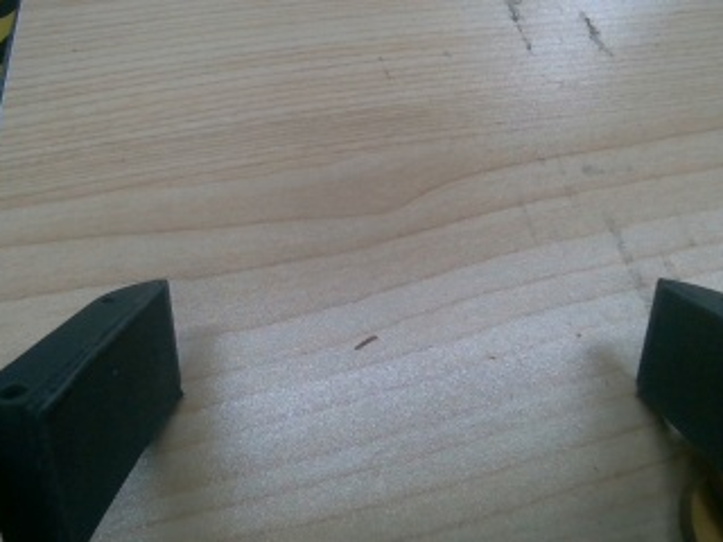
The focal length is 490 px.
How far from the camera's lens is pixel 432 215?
11.6 cm

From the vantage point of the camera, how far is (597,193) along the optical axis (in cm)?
11.9

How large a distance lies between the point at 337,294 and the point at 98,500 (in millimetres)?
58

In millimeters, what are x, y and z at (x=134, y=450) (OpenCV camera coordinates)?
(-34, 27, 73)

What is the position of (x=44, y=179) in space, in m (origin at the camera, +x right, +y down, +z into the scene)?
(-0.080, -0.023, 0.122)

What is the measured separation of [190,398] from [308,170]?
6.0 cm

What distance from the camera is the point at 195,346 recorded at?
102mm

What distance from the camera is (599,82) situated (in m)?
0.136

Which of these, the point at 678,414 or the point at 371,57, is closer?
the point at 678,414

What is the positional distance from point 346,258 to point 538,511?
0.206 ft

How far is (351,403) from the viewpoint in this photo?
9.7 cm

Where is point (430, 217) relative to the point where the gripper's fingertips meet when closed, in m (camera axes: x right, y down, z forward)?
(0.008, -0.020, 0.003)

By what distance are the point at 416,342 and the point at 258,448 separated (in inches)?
1.49

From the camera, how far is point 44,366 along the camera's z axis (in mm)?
61

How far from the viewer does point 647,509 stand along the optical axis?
8.8 centimetres

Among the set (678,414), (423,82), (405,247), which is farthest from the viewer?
(423,82)

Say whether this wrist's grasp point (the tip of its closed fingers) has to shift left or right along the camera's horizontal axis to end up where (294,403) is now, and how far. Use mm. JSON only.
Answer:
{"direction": "left", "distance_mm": 22}

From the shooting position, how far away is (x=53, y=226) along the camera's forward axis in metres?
0.116

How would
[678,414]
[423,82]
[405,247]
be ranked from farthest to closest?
[423,82]
[405,247]
[678,414]

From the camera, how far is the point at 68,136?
0.421ft

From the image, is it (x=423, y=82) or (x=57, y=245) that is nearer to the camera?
(x=57, y=245)

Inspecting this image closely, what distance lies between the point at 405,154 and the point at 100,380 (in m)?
0.088

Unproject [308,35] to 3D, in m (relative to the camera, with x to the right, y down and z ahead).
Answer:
(-0.016, -0.070, 0.145)

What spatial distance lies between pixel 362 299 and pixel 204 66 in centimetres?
8.6

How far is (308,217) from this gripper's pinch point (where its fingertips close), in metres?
0.029

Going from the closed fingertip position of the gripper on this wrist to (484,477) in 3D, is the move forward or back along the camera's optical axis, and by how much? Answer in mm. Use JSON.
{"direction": "back", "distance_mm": 23}

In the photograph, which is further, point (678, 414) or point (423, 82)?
point (423, 82)
